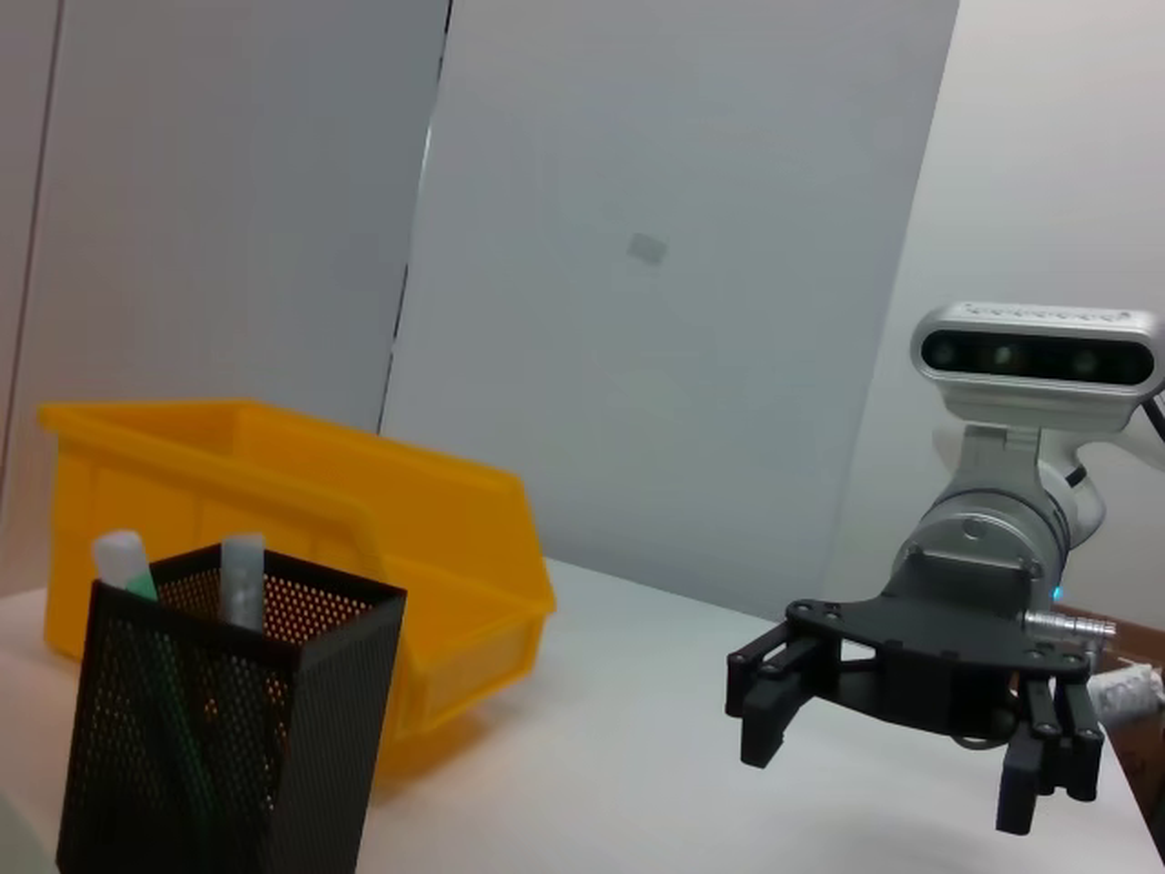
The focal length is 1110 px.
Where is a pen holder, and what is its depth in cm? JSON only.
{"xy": [224, 751], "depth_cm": 33.5}
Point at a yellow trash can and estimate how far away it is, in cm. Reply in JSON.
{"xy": [188, 474], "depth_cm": 48.4}
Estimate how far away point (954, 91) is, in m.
2.271
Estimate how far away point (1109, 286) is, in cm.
225.1
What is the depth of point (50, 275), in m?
0.578
